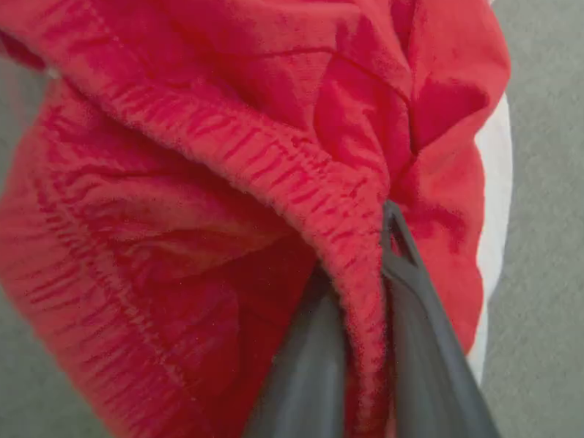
Question: Next: the spot at pixel (566, 223) or the spot at pixel (399, 160), which is closer to the camera?
Answer: spot at pixel (399, 160)

Question: Next: the spot at pixel (499, 74) or the spot at pixel (559, 246), which is closer to the camera?
Answer: spot at pixel (499, 74)

Question: Report the depth value at the spot at pixel (512, 354). [centimetres]
Answer: 14.0

Question: Looking at this photo, what's the depth of the spot at pixel (541, 283), in centimetres?
Answer: 14.6

Question: For this image, is the spot at pixel (549, 309) less than 6.1 cm away from the camera? Yes or no?
Answer: no

